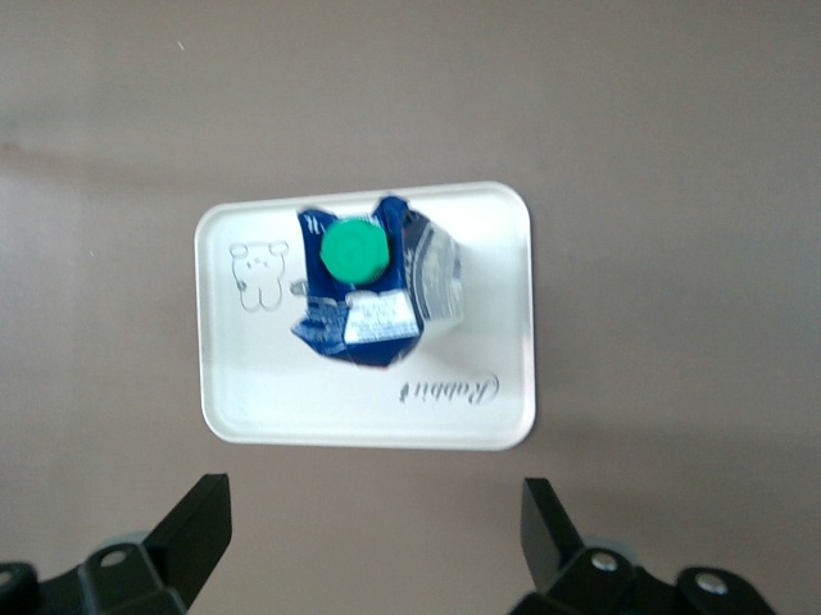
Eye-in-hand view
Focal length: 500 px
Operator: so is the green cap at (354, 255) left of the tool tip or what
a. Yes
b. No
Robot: a. Yes
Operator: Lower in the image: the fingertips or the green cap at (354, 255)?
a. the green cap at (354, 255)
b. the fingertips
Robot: b. the fingertips
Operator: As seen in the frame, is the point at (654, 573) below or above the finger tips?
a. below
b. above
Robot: a. below
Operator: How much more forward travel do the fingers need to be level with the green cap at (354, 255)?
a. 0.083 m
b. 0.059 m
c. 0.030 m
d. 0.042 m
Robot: a. 0.083 m
